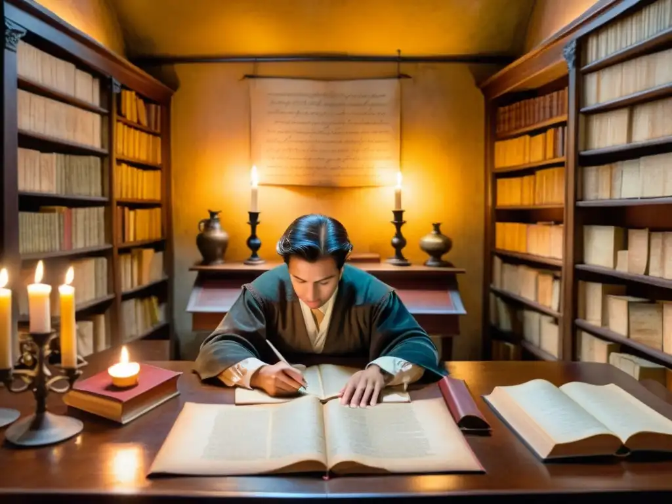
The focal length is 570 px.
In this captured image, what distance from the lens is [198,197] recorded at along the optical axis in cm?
369

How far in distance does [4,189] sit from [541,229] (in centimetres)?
244

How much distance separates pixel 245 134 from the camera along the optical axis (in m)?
3.66

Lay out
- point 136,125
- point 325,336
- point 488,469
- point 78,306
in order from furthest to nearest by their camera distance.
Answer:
1. point 136,125
2. point 78,306
3. point 325,336
4. point 488,469

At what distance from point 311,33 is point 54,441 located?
2977 mm

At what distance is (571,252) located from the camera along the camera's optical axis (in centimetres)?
261

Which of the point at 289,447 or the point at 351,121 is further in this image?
the point at 351,121

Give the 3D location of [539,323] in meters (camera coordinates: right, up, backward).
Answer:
(1.09, -0.38, -3.06)

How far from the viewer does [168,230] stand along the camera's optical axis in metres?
3.66

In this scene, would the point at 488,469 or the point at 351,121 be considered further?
the point at 351,121

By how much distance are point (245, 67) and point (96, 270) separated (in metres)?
1.63

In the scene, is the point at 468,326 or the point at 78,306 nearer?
the point at 78,306

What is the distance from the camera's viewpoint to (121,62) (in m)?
2.91

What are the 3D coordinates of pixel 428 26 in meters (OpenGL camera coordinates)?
(0.55, 1.35, -3.43)

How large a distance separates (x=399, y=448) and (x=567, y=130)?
6.94ft

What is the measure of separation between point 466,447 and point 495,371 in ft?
1.83

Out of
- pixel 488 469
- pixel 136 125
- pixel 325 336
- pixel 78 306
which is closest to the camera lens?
pixel 488 469

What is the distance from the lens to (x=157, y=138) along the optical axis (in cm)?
358

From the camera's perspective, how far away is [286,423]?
1.08 meters

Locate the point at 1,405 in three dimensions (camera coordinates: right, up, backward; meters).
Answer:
(-0.73, -0.34, -1.25)

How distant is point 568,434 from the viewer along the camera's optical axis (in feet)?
3.31

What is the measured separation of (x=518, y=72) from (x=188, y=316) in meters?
2.49

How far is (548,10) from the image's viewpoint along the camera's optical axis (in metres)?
3.13
